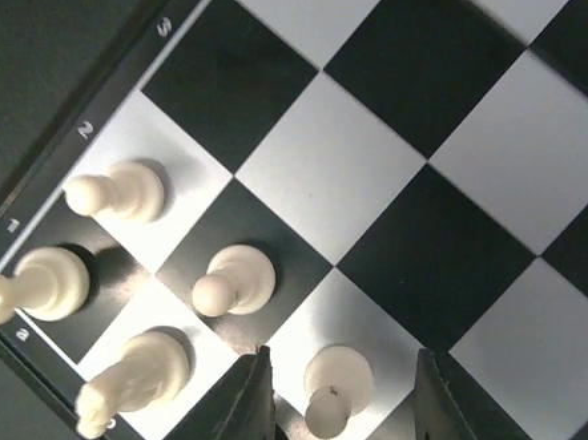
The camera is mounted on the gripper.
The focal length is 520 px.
Range to the point at x=500, y=174? Reply in plain English.
=> 10.9 centimeters, roughly.
how far away is the white pawn at pixel x=337, y=386 from the camera in this shot
Reply in plain English.
=> That's 10.8 centimeters.
Camera distance of the point at x=405, y=49? Reply in plain English.
=> The depth is 11.2 centimeters.
How far away does the point at x=421, y=177 sit from the point where this was shot? Reply in plain English.
=> 11.3 centimeters, roughly.
Let me know the depth of the point at x=374, y=188. Reply in plain English.
=> I'd estimate 11.5 centimeters.
Distance of the point at x=103, y=235 from the lens? Reply in plain English.
=> Depth: 13.1 centimeters.
How far does the point at x=546, y=197 lie from the point of view of this shot? Reply in plain English.
=> It's roughly 10.8 centimeters from the lens.
distance camera the point at x=188, y=322
Reply in plain English.
=> Approximately 12.7 centimeters.
